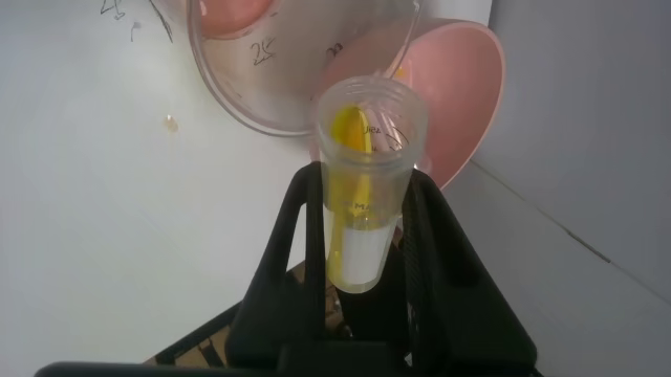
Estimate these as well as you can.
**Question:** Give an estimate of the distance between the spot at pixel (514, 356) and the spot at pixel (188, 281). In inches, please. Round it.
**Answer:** About 11 inches

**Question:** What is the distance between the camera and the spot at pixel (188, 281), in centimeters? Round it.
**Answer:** About 30 centimeters

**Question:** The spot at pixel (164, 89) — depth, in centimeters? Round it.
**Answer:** About 19 centimeters

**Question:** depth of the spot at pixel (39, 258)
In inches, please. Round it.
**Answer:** About 8 inches

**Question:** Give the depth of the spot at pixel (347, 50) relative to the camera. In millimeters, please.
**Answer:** About 227 millimeters

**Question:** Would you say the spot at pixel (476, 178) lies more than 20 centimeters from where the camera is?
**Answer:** Yep

